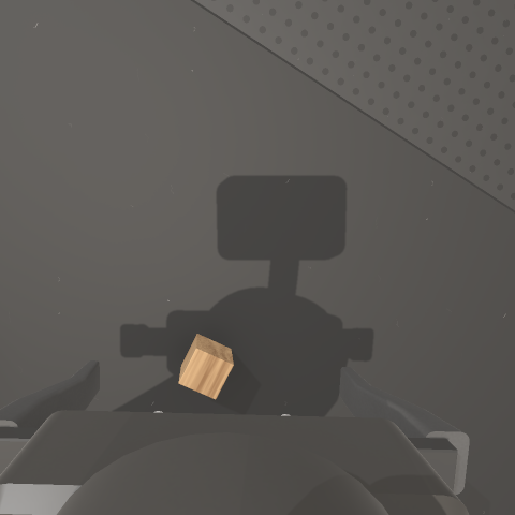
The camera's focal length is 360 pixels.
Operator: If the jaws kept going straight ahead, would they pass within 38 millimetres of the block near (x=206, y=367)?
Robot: Yep.
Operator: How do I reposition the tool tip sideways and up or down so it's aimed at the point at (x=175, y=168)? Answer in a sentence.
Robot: Move 25 millimetres to the left and 94 millimetres up to align with the point at (x=175, y=168).
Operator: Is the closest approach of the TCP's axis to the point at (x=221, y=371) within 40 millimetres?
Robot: Yep.
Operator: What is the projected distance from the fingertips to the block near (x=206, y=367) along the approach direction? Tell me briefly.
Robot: 43 millimetres in the pointing direction.
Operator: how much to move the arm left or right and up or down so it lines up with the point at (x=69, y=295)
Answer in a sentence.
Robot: The move is 88 millimetres to the left and 21 millimetres up.
